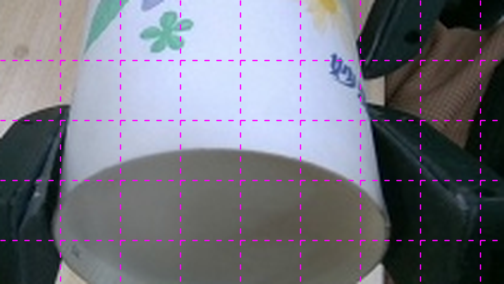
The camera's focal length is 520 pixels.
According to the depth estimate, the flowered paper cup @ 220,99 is 0.065m from the camera.
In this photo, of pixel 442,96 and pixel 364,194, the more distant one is pixel 442,96.
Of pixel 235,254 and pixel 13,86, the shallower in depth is pixel 235,254.
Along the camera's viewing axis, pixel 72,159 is 0.069m out.
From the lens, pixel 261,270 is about 0.083m away.
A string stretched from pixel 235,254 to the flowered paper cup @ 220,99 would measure 0.026m.
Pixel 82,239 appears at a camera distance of 0.074m.
